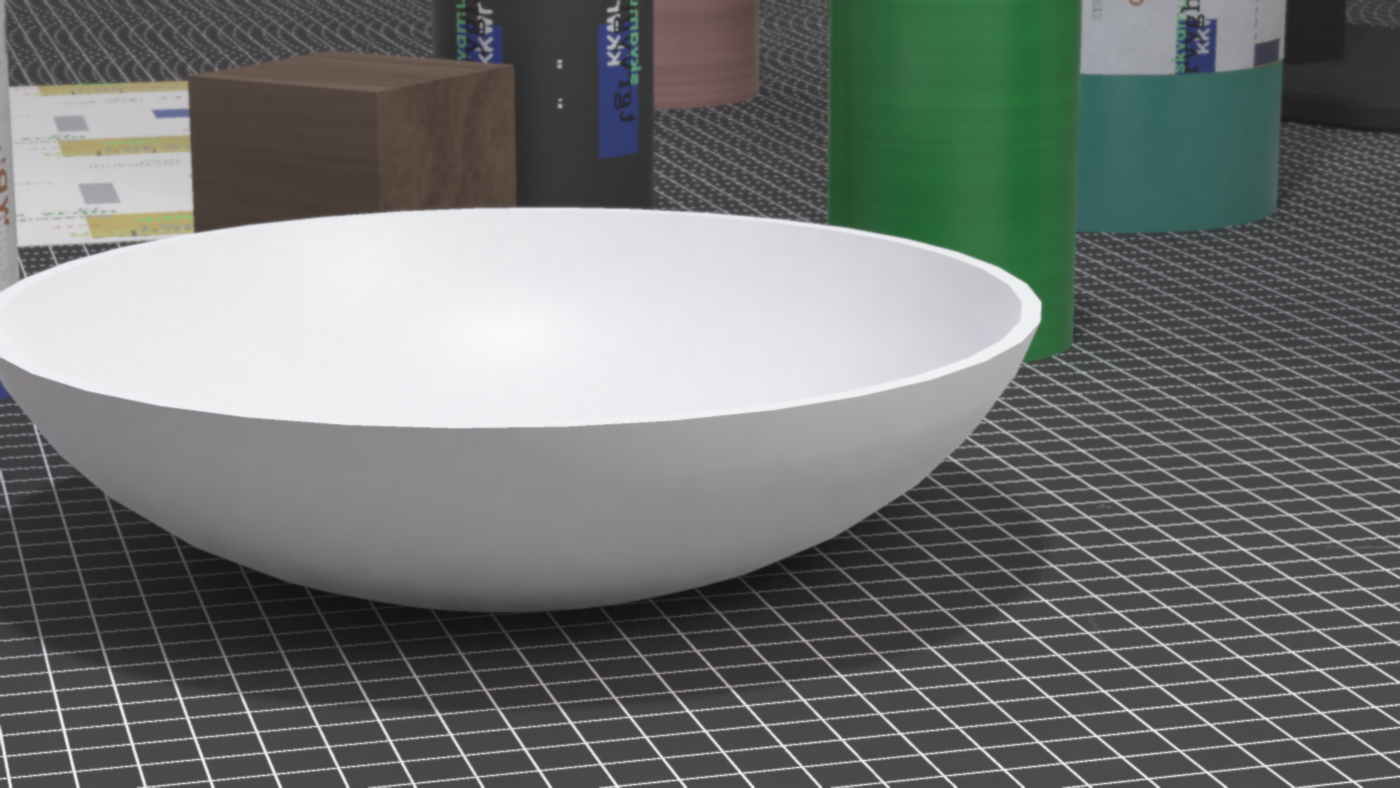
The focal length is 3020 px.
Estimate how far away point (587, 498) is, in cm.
41.1
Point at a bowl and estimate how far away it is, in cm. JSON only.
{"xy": [512, 357], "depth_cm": 55.1}
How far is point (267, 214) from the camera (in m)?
0.660
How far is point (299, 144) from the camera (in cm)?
65.2
